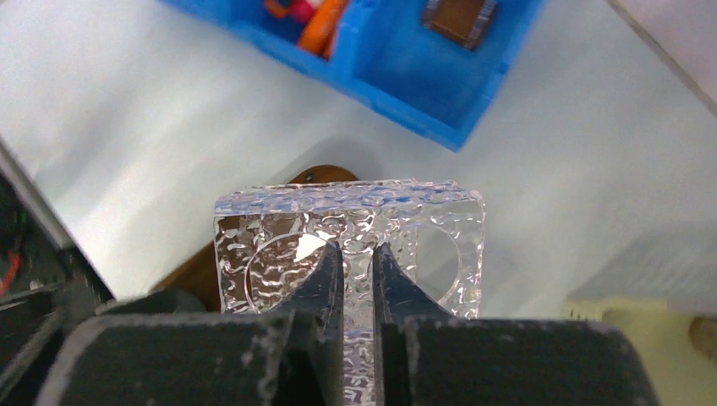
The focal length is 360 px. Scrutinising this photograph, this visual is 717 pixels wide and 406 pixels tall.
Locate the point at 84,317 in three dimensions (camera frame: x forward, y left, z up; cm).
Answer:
(44.6, 34.3, -14.0)

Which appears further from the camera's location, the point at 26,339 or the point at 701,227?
the point at 701,227

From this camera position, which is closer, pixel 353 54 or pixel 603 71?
pixel 353 54

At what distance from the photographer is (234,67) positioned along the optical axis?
46.4cm

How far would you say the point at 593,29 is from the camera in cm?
44.4

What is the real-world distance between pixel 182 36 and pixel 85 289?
34.4 cm

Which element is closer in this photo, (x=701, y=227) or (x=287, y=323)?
(x=287, y=323)

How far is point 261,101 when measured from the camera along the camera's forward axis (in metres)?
0.459

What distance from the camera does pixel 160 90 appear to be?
46.8 centimetres

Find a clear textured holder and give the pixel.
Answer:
(351, 222)

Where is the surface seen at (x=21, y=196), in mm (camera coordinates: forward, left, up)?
(458, 432, 10)

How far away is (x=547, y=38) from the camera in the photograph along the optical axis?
446mm

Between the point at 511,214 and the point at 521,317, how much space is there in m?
0.121

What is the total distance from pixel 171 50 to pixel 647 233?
63.2 centimetres

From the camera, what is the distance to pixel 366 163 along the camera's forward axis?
0.446 metres

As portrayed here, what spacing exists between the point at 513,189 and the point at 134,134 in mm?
481

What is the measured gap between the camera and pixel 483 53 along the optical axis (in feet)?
1.458

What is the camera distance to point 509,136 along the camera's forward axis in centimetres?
44.0
